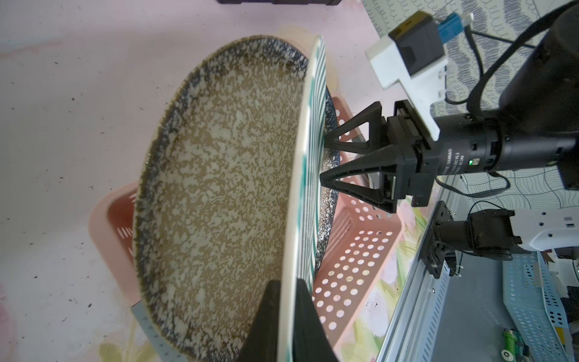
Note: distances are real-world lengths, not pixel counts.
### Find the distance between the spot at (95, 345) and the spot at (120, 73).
around 24.4 cm

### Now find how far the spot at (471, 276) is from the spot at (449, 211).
around 17.2 cm

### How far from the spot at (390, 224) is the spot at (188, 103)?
around 30.2 cm

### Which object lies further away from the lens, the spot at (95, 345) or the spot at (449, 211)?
the spot at (449, 211)

